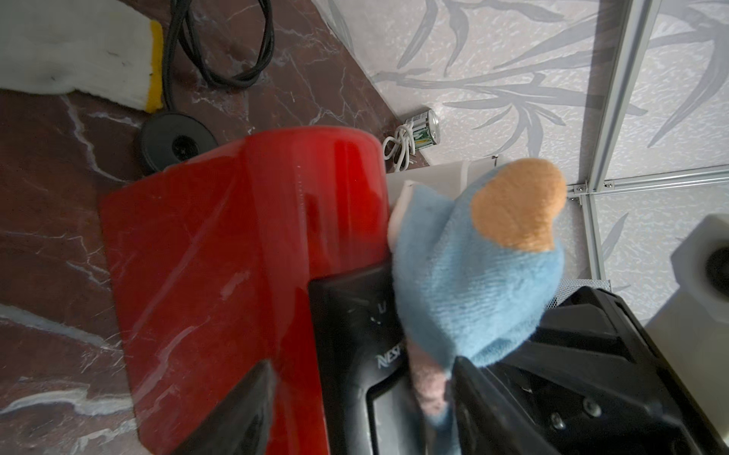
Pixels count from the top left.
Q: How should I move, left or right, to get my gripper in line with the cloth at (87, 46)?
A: left
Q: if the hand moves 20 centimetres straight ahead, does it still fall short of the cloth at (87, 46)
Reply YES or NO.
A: NO
